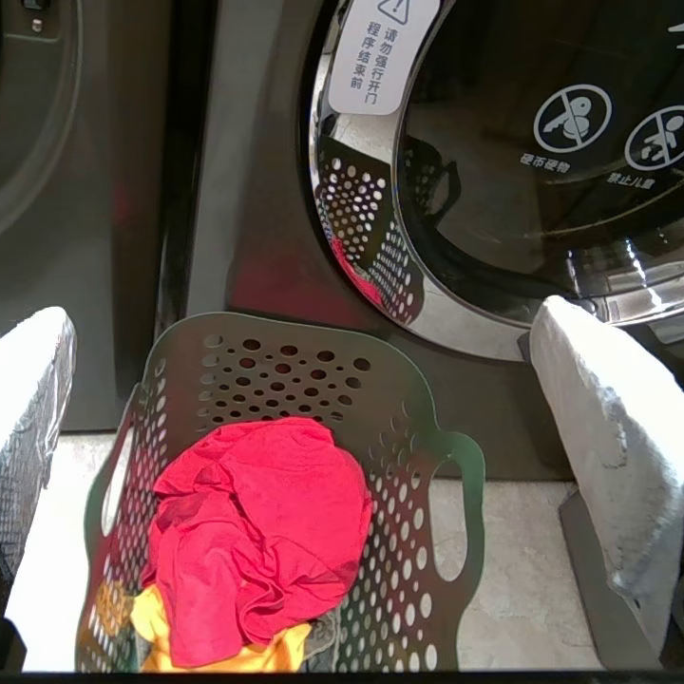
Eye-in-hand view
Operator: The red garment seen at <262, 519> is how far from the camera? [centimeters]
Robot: 63.2
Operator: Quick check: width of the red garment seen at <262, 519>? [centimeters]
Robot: 25.4
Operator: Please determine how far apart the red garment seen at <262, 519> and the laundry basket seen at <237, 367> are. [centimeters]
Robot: 15.9
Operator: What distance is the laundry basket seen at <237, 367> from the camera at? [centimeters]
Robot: 66.2
